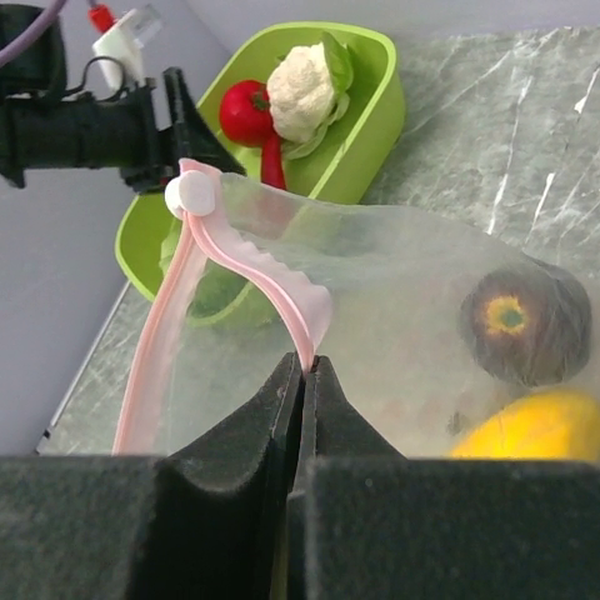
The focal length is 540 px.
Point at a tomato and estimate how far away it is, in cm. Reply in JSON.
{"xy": [245, 119], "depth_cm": 64.5}
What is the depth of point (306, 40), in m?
0.630
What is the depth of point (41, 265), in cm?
72.1
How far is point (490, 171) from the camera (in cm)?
50.1
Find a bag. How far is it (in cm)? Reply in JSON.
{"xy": [518, 400], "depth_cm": 28.8}
